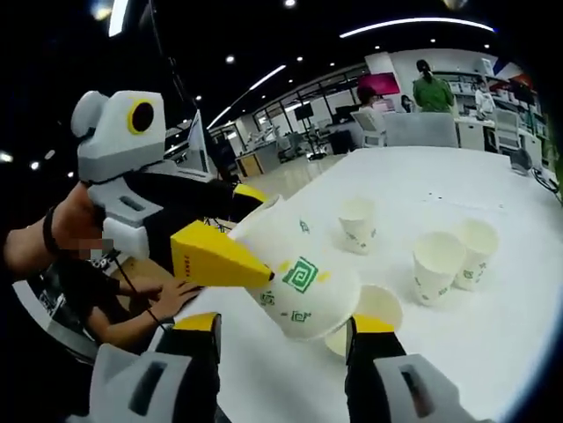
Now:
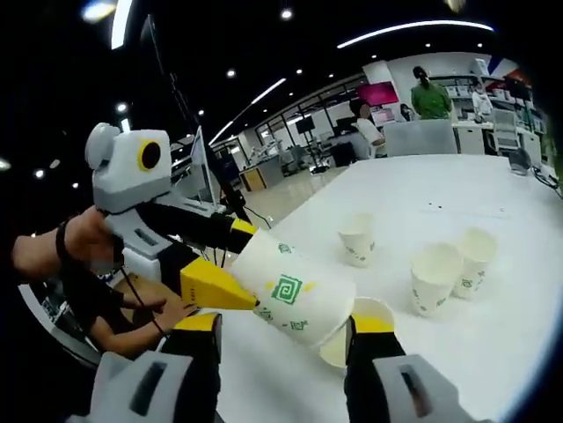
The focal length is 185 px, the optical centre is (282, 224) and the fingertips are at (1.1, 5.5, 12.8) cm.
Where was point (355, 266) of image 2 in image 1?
[355, 253]
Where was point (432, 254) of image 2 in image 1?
[434, 243]
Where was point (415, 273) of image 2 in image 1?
[418, 261]
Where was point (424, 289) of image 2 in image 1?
[426, 278]
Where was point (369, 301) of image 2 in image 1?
[373, 288]
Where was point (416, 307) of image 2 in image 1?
[418, 295]
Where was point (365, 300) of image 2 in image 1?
[369, 286]
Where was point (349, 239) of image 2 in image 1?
[350, 224]
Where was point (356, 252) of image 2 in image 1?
[357, 238]
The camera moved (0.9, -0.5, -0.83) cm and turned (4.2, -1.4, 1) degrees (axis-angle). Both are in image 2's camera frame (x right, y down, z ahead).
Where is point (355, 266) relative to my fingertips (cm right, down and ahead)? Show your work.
In image 1: (355, 253)
Lens distortion: small
Without the rotation = (355, 253) rotated by (-4.2, 1.4, -1) degrees = (362, 266)
Disparity in x = 362 - 355 = 7 px, too small to triangulate
Estimated depth ≈ 33.2 cm
Right of the camera ≈ 14.1 cm
Down from the camera ≈ 8.1 cm
Offset = (right, down, depth) - fingertips = (14.1, 8.1, 33.2) - (1.1, 5.5, 12.8) = (13.0, 2.6, 20.4) cm
Would closing now pinch that exact spot? no
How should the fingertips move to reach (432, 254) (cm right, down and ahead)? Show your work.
In image 1: (434, 243)
Lens distortion: too large to triangulate
Estimated depth ≈ 17.4 cm
Right of the camera ≈ 18.8 cm
Down from the camera ≈ 3.7 cm
Offset = (right, down, depth) - fingertips = (18.8, 3.7, 17.4) - (1.1, 5.5, 12.8) = (17.7, -1.8, 4.6) cm
Would closing now pinch that exact spot? no
